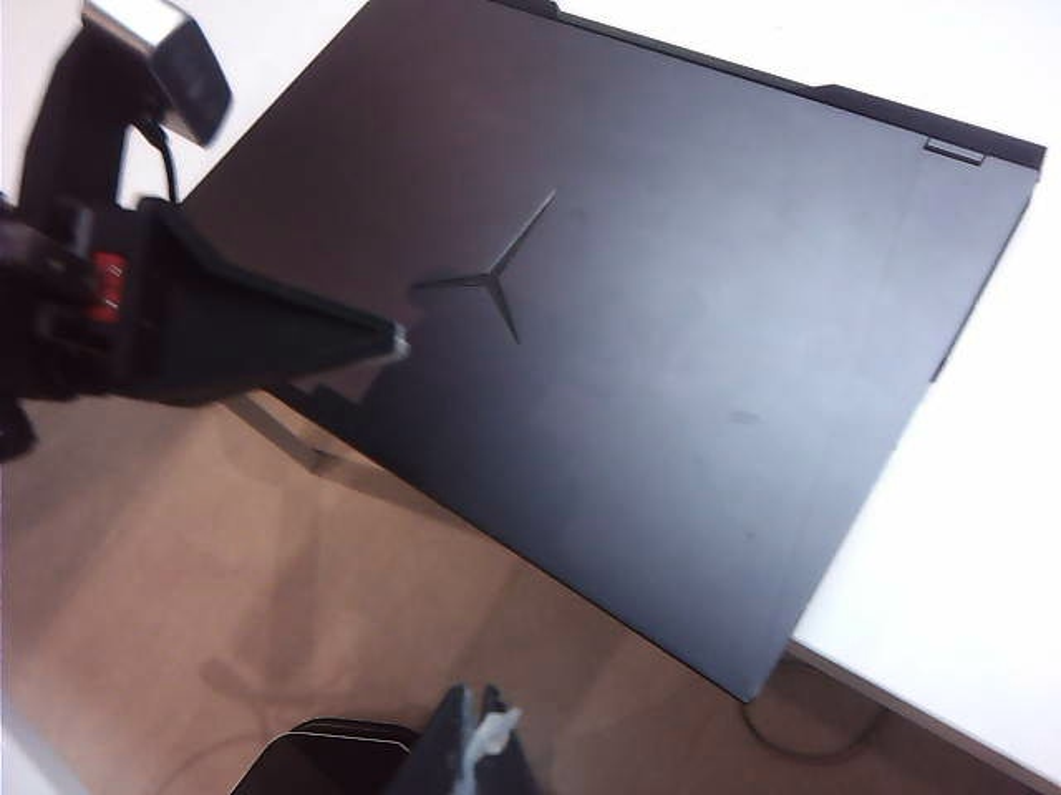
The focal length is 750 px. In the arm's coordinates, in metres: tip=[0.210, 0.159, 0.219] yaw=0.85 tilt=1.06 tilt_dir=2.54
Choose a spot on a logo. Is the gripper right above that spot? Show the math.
Logo: at (496, 282)
Where the gripper would land: (622, 758)
Offset right in the image ≈ -0.052 m
Offset up in the image ≈ 0.193 m
Image right, in the arm's axes = (cos(yaw), sin(yaw)) = (cos(0.85), sin(0.85)) = (0.660, 0.751)
Image up, in the arm's axes = (-sin(yaw), cos(yaw)) = (-0.751, 0.660)
Move = offset right × image right + offset up × image up = -0.052 × (0.660, 0.751) + 0.193 × (-0.751, 0.660) = (-0.179, 0.088) m
New position = tip + move = (0.210, 0.159) + (-0.179, 0.088) = (0.031, 0.247) m
Distance to move = √((-0.179)² + 0.088²) = 0.199 m
Lined up (within 0.02 m)? 0.199 ≥ 0.02, so no
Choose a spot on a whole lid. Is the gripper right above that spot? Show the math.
Whole lid: at (662, 350)
Where the gripper would land: (622, 758)
Offset right in the image ≈ 0.021 m
Offset up in the image ≈ 0.147 m
Image right, in the arm's axes = (cos(yaw), sin(yaw)) = (cos(0.85), sin(0.85)) = (0.660, 0.751)
Image up, in the arm's axes = (-sin(yaw), cos(yaw)) = (-0.751, 0.660)
Move = offset right × image right + offset up × image up = 0.021 × (0.660, 0.751) + 0.147 × (-0.751, 0.660) = (-0.097, 0.113) m
New position = tip + move = (0.210, 0.159) + (-0.097, 0.113) = (0.113, 0.272) m
Distance to move = √((-0.097)² + 0.113²) = 0.149 m
Lined up (within 0.02 m)? 0.149 ≥ 0.02, so no
